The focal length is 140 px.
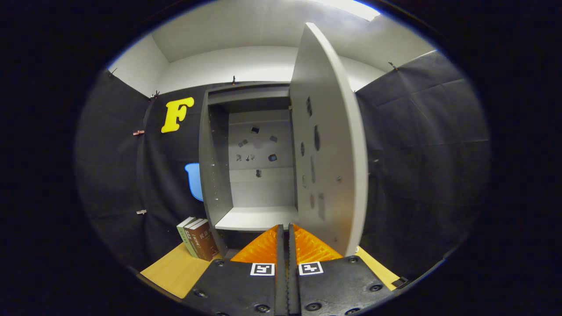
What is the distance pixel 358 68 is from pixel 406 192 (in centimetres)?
134.3

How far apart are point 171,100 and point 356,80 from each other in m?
1.483

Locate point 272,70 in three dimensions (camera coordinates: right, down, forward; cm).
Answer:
(-8.9, -76.9, 83.1)

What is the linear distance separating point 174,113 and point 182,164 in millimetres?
399

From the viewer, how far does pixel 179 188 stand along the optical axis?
2.167 feet

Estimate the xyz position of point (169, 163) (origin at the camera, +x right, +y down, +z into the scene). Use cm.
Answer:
(-68.4, -0.5, 65.8)

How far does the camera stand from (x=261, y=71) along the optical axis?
820mm

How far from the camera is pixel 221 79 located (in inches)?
30.51

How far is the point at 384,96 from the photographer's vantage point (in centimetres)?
71.3

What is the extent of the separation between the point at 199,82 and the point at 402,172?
1.534m

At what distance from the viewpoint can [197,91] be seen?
0.702 meters

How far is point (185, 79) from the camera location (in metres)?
0.749

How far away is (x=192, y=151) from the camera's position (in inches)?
26.79

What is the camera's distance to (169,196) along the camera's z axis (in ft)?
2.106
